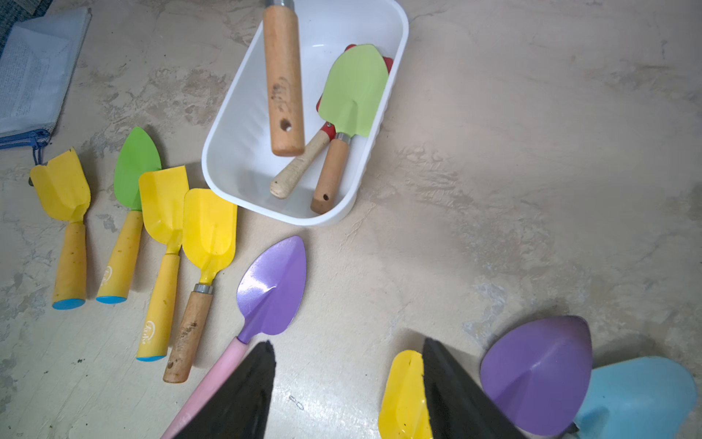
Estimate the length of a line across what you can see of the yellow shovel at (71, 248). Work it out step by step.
Actual size ≈ 20.0 cm
Edges: (55, 157), (81, 305)
Apparent size = √((81 - 55)² + (305 - 157)²) = 150 px
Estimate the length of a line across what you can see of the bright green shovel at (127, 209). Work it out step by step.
Actual size ≈ 20.2 cm
Edges: (103, 302), (147, 134)
Apparent size = √((147 - 103)² + (302 - 134)²) = 174 px
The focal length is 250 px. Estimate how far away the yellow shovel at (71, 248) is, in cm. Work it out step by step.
Distance = focal length · actual size / apparent size = 250 · 20.0 / 150 = 33.3 cm
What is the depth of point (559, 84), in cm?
28.7
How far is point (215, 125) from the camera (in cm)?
25.5
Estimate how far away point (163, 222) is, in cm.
30.5
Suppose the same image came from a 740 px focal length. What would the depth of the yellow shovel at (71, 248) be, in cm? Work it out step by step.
Distance = focal length · actual size / apparent size = 740 · 20.0 / 150 = 98.7 cm
